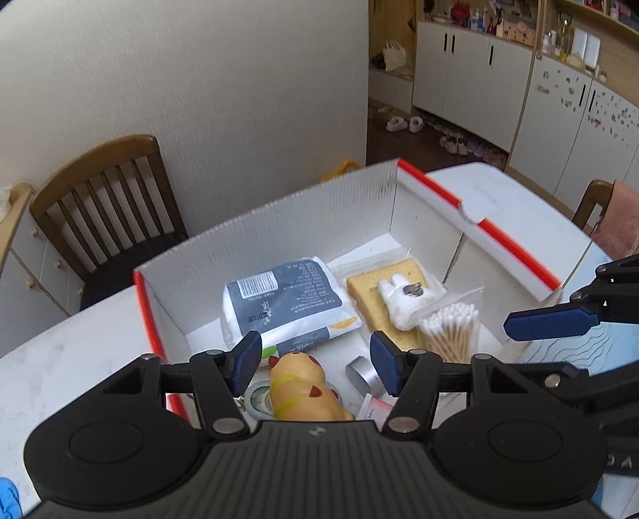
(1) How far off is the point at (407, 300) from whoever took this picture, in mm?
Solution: About 237 millimeters
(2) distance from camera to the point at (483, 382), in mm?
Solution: About 75 millimeters
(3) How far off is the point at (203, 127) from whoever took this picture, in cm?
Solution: About 83.7 centimeters
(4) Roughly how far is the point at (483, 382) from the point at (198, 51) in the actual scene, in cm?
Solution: About 96.9 centimeters
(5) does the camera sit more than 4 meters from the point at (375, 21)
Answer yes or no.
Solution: No
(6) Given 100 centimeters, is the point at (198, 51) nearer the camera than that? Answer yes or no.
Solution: Yes
